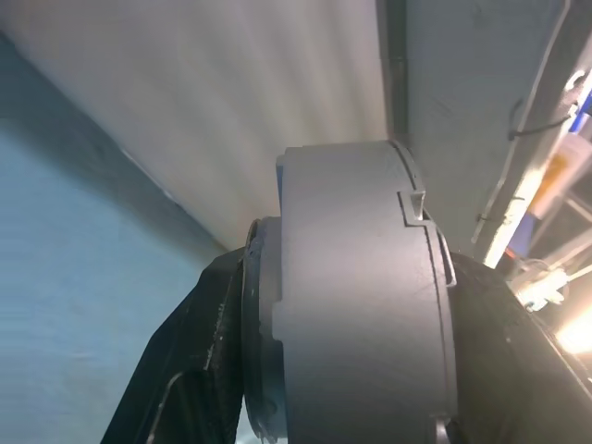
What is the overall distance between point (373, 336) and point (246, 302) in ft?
0.088

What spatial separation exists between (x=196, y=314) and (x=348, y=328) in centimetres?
2.8

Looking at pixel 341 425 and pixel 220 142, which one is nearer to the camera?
pixel 341 425

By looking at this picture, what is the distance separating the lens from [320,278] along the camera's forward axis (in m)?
0.067

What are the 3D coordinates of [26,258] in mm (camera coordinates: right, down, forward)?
(-181, 20, 235)

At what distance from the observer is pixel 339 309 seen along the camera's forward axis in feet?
0.213

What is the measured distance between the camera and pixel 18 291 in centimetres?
21.1

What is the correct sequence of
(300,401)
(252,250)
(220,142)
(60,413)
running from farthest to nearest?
(220,142), (60,413), (252,250), (300,401)

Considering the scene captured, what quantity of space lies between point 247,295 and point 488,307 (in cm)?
4.7

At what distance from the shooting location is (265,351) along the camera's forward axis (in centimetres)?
7.2

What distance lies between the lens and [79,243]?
0.998ft

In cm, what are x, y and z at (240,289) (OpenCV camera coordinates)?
(-1.3, 1.3, 7.7)

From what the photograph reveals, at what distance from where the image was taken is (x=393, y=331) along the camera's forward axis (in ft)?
0.211

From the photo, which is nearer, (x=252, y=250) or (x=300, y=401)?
(x=300, y=401)

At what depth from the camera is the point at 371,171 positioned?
0.269 ft

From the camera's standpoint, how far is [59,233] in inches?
11.34

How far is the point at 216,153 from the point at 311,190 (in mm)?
718

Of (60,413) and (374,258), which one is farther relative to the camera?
(60,413)

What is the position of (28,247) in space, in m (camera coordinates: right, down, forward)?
(-0.186, 0.013, 0.243)

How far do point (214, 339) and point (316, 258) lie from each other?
23 mm

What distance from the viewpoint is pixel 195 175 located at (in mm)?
774

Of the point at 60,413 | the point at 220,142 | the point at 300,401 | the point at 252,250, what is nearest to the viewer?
the point at 300,401
